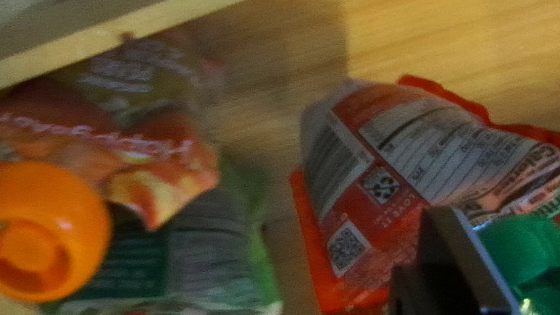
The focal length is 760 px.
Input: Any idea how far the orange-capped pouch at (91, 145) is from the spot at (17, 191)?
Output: 4.8 centimetres.
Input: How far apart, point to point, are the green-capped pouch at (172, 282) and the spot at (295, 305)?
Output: 5.7 centimetres.
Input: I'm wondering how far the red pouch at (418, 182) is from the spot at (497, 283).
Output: 7.3 centimetres.
